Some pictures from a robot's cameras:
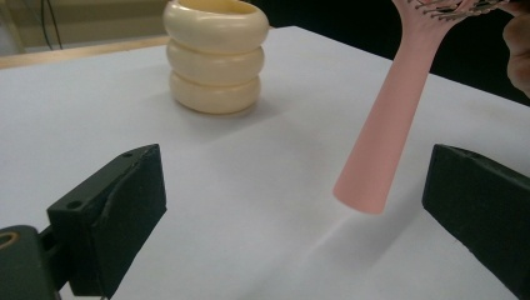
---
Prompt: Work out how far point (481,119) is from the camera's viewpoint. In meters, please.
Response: 0.36 m

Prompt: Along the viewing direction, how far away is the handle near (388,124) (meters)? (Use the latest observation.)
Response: 0.16 m

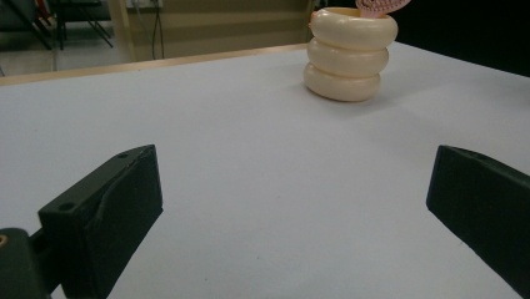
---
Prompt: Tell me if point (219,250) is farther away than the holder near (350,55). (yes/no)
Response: no

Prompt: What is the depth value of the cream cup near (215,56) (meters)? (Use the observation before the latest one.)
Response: 0.26 m

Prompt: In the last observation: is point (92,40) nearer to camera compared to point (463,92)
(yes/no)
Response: no

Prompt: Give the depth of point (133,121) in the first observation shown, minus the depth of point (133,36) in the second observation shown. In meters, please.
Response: -1.13 m

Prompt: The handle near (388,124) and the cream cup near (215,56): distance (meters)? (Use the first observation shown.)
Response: 0.17 m

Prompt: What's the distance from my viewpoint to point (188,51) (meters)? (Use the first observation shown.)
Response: 0.26 m

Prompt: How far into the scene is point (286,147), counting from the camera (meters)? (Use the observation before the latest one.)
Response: 0.27 m

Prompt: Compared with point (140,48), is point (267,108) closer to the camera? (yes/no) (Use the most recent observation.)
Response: yes

